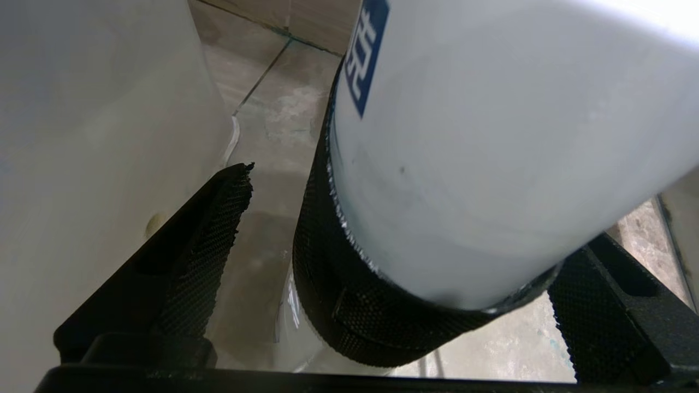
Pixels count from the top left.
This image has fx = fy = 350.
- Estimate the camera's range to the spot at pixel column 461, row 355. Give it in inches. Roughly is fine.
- Roughly 8 in
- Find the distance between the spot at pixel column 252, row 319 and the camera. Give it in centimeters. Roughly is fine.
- Roughly 19 cm
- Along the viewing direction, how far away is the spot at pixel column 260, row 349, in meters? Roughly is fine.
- Roughly 0.18 m
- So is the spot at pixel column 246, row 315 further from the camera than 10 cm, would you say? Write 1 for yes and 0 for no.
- 1
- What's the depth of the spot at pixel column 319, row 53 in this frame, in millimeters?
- Roughly 390 mm
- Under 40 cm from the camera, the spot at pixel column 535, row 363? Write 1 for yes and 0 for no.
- 1
